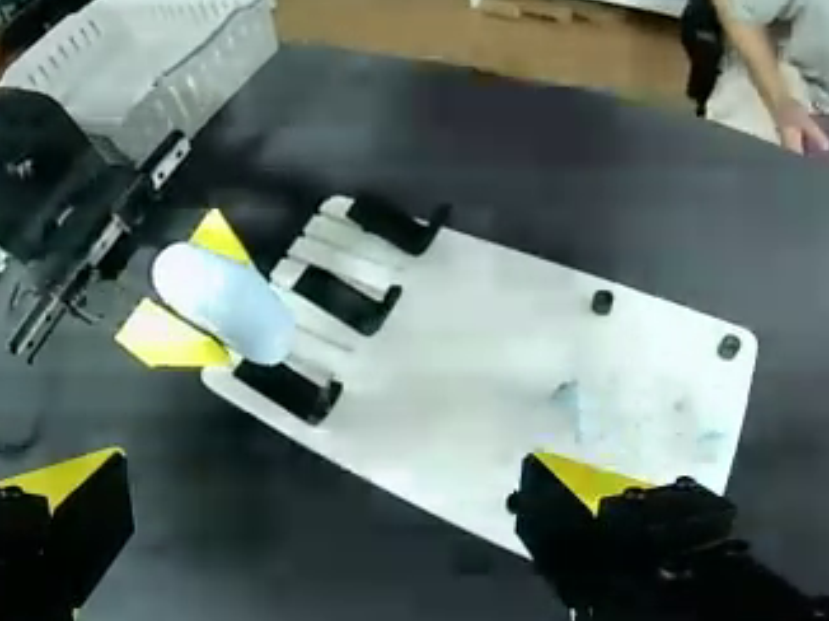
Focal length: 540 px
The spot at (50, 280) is 133 mm above the work surface.
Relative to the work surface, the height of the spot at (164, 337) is 126 mm.
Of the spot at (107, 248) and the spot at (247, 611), the spot at (107, 248) is higher.
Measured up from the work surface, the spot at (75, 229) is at 136 mm.
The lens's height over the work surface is 273 mm.
